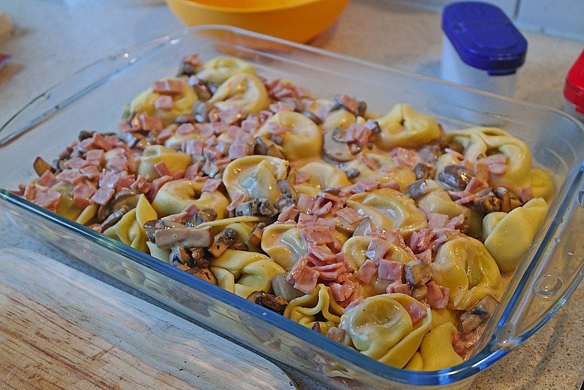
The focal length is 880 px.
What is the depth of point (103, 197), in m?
0.520
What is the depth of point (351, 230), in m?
0.488
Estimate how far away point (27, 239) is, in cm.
54.1
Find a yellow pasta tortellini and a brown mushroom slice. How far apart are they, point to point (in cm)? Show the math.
Yellow pasta tortellini: pixel (386, 328), depth ≈ 42.8 cm
Brown mushroom slice: pixel (184, 237), depth ≈ 47.2 cm
Difference across the image ≈ 11.2 cm
Depth difference = 47.2 - 42.8 = 4.4 cm
Distance = √(difference across the image² + depth difference²) = √(11.2² + 4.4²) = 12.0 cm
